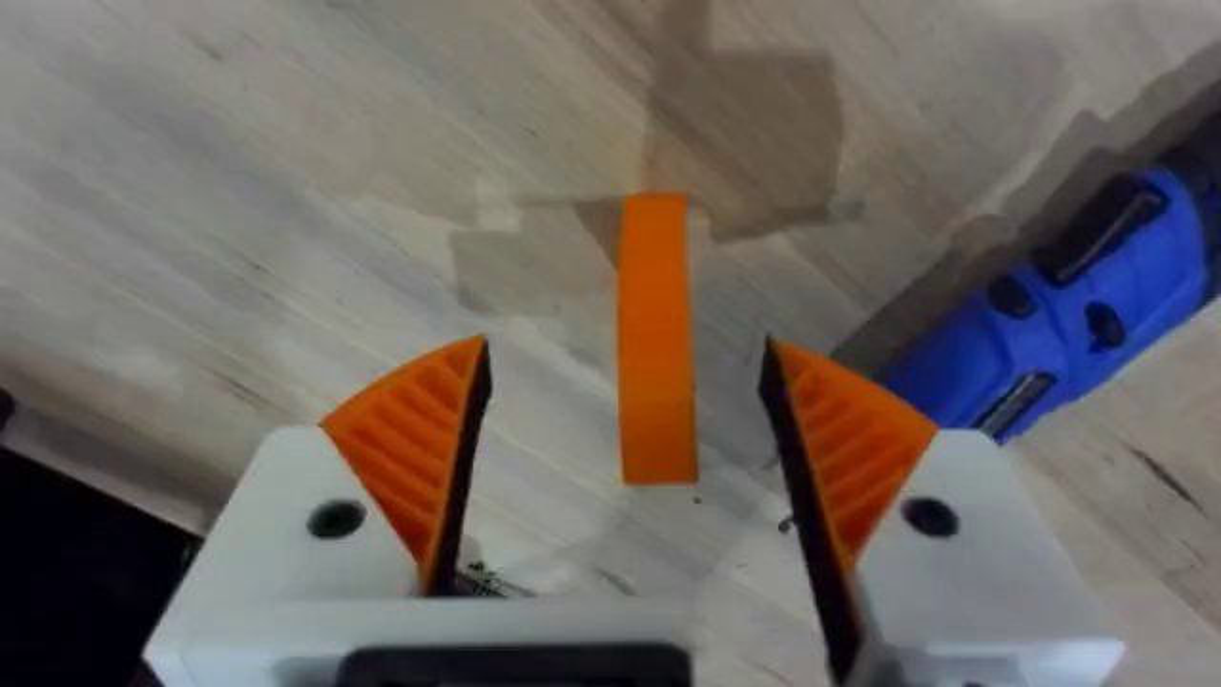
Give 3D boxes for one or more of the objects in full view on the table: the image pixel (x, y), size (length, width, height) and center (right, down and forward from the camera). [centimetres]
- orange rectangular block: [655, 346]; [4.1, 1.9, 8.9]; [1.3, -0.9, 20.2] cm

